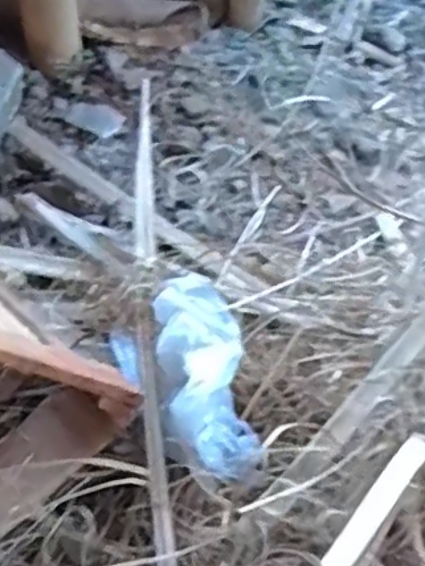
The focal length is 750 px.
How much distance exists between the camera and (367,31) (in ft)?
4.891

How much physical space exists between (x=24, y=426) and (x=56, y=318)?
0.160 m

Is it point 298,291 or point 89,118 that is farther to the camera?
point 89,118

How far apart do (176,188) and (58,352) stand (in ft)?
1.549

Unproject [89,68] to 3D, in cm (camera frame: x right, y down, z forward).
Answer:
(-22.3, -39.1, 133.5)

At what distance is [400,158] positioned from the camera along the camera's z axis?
121.8cm

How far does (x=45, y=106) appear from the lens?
4.131 ft

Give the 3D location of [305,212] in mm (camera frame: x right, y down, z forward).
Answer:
(138, -107, 1138)

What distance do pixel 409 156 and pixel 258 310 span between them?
0.456 metres

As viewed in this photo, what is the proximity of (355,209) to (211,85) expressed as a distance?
0.368 metres

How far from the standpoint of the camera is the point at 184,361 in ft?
2.605

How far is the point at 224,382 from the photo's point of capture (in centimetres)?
76.5

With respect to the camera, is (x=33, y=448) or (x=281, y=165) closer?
(x=33, y=448)

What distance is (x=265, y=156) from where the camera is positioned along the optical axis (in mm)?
1191

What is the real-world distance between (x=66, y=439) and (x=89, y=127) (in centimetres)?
62.1

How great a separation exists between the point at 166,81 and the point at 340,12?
1.419 ft

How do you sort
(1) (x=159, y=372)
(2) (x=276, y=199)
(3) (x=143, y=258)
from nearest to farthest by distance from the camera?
1. (1) (x=159, y=372)
2. (3) (x=143, y=258)
3. (2) (x=276, y=199)

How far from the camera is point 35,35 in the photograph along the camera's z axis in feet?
4.177

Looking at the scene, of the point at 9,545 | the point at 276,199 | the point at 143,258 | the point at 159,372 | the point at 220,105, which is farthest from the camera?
the point at 220,105

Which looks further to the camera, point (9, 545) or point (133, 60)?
point (133, 60)

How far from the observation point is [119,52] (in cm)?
136.2

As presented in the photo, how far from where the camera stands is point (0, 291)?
2.765 feet

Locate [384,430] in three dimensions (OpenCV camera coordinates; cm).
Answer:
(15.5, 13.3, 71.1)
